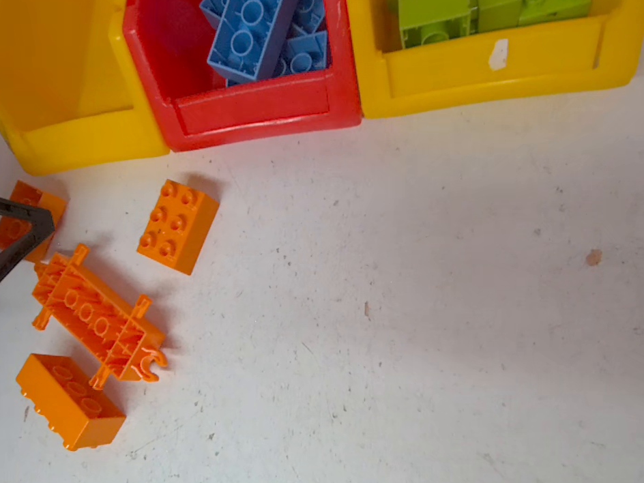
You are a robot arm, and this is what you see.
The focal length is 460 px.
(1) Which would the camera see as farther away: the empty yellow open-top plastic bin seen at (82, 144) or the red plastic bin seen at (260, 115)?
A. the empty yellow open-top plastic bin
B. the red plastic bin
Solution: A
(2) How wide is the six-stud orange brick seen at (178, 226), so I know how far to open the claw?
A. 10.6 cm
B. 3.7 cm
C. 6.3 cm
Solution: B
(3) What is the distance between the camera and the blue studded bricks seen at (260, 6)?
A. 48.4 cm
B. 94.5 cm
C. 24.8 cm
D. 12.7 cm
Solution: C
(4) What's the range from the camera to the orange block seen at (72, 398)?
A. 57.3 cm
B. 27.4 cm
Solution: B
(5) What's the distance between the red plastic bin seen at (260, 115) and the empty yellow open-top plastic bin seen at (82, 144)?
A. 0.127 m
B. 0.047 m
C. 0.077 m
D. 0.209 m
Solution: A
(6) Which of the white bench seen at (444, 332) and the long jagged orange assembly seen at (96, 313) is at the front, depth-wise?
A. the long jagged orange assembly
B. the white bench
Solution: B
